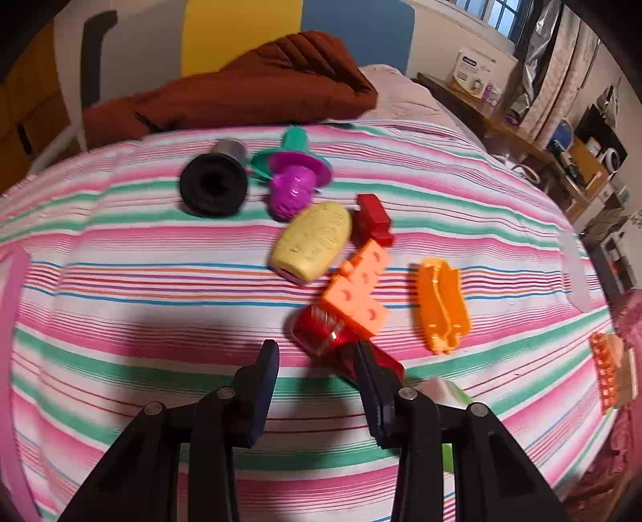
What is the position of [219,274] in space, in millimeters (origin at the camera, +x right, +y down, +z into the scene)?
(-68, -4, 165)

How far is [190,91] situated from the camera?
9.70 inches

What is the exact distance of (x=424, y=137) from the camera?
0.331m

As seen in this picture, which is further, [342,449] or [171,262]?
[171,262]

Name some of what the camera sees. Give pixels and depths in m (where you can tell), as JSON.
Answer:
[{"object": "dark red block", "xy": [373, 219], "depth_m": 0.174}, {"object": "cluttered desk", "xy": [562, 152]}, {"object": "black cylinder", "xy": [213, 186], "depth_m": 0.174}, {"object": "orange mould", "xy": [441, 304], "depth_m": 0.154}, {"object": "clear red toy", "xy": [321, 327]}, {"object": "rust-brown quilt", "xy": [241, 92], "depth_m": 0.239}]

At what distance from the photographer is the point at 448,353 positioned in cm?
15.7

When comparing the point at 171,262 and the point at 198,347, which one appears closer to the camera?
the point at 198,347

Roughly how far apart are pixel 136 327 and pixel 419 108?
57.5 cm

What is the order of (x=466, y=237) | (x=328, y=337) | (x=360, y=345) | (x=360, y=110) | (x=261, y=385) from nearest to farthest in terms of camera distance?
1. (x=261, y=385)
2. (x=360, y=345)
3. (x=328, y=337)
4. (x=466, y=237)
5. (x=360, y=110)

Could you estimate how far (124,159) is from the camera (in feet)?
0.741

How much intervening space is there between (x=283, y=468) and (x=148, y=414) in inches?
3.41

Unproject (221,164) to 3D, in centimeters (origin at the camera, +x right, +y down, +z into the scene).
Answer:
(-7.0, -8.6, 15.9)

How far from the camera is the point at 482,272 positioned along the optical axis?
0.201 m

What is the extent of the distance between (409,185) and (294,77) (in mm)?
218

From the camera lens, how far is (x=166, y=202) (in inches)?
7.58

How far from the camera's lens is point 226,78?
0.268 meters

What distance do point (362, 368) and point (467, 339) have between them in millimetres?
121

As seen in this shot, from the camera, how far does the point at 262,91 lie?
240 mm
